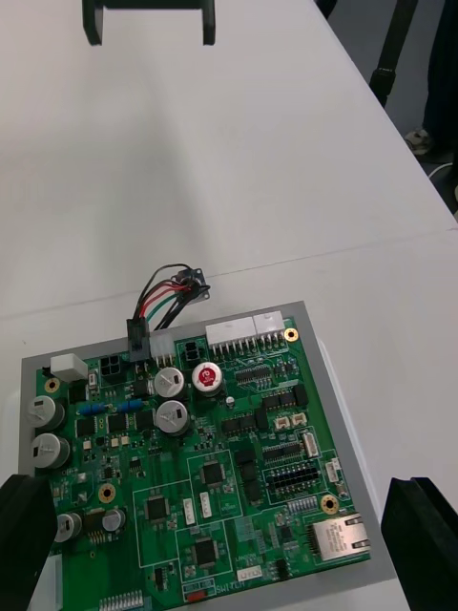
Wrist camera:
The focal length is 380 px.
Tell me the distance from the viewpoint to the black plug at pixel (139, 336). Give it in centimeters. Roughly is fine. Say it as you would aloud. -> Twenty-three centimetres.
Tell me the distance from the viewpoint to pixel (67, 80). Give it in centimeters. Roughly is fine. Say it as you would aloud. -> Sixty-five centimetres.
Tell me the distance from the viewpoint to pixel (137, 288). Give it in centimeters. Roughly is fine. Say it as you would aloud. -> Forty-three centimetres.
Tell me the distance from the viewpoint to pixel (112, 520). Give it in centimeters. Roughly is fine. Say it as you would aloud. -> Nineteen centimetres.
Tell me the distance from the viewpoint to pixel (331, 542). Give it in centimeters. Roughly is fine. Say it as you would aloud. -> Eighteen centimetres.
Tell me the distance from the viewpoint to pixel (158, 90). Give it in centimeters. Roughly is fine. Say it as you would aloud. -> Sixty-two centimetres.
Could you check which is nearer to the camera, pixel (441, 107) or pixel (272, 571)? -> Pixel (272, 571).
dist pixel (67, 80) to the black plug at pixel (139, 336), in centimeters? Roughly is fine. Say it as you would aloud. -> Sixty-three centimetres.
